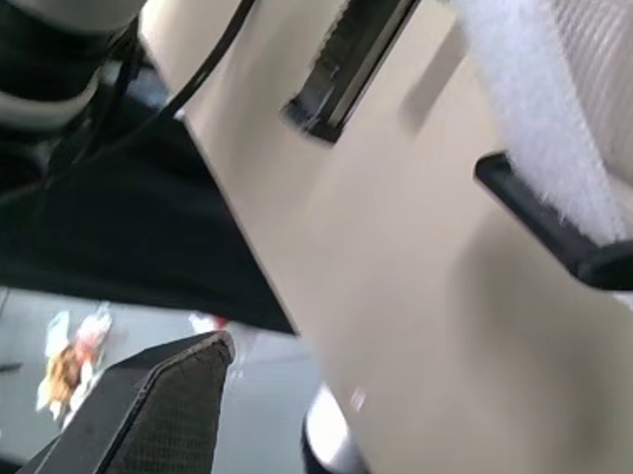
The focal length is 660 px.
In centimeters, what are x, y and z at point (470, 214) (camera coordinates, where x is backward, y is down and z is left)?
(-17.1, -0.6, -4.0)

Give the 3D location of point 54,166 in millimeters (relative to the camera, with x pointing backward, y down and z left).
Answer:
(-292, -28, 108)

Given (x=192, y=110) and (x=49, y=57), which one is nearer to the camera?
(x=49, y=57)

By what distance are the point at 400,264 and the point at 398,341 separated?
0.88 inches

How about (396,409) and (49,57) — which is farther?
(49,57)

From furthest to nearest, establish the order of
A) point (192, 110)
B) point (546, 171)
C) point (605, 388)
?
point (192, 110), point (605, 388), point (546, 171)

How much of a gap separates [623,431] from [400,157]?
0.348ft

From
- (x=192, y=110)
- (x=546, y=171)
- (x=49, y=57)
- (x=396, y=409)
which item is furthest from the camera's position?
(x=192, y=110)

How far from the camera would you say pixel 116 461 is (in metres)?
0.07

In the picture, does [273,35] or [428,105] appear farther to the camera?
[273,35]

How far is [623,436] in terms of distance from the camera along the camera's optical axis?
4.76 inches

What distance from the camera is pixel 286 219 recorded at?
0.24 metres

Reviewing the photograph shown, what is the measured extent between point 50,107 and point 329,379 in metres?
0.15

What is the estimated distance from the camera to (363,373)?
7.59 inches

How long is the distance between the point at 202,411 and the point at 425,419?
93mm

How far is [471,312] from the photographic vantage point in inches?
6.39

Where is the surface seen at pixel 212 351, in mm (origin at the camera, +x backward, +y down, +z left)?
(-100, 17, 15)

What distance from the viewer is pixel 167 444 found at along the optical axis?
78 mm

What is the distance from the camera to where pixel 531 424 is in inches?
5.50

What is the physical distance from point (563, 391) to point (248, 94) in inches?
7.75

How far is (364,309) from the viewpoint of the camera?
19.8 centimetres

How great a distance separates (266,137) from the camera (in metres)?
0.27

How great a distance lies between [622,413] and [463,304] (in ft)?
0.17
